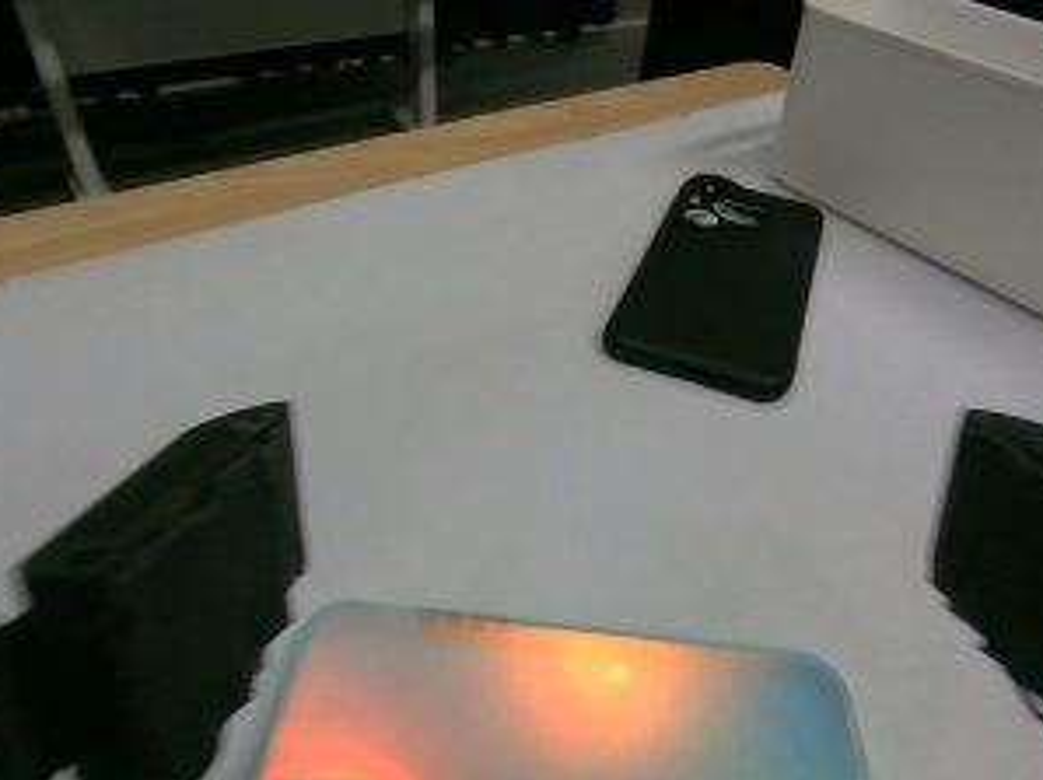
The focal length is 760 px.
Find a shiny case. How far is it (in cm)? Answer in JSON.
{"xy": [561, 725], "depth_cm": 19.2}
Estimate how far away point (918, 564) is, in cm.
24.2
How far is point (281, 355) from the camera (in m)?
0.288
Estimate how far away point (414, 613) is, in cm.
21.0
